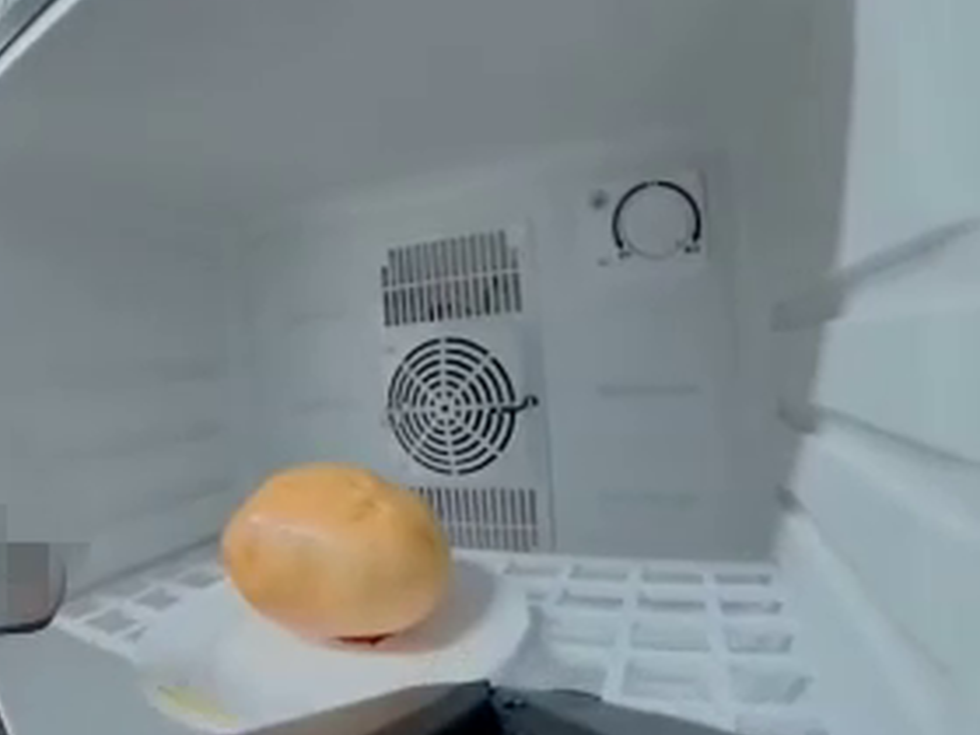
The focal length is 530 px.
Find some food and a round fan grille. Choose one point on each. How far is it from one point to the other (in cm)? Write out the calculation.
Food: at (337, 554), depth ≈ 16.9 cm
Round fan grille: at (456, 407), depth ≈ 29.8 cm
Gap in the image plane ≈ 6.1 cm
Depth gap = 29.8 − 16.9 = 12.9 cm
Total distance = √(gap in the image plane² + depth gap²) = √(6.1² + 12.9²) = 14.3 cm
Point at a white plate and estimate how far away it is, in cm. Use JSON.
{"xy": [215, 659], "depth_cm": 18.3}
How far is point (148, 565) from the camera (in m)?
0.287
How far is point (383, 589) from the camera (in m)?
0.170
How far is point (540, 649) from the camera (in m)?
0.189
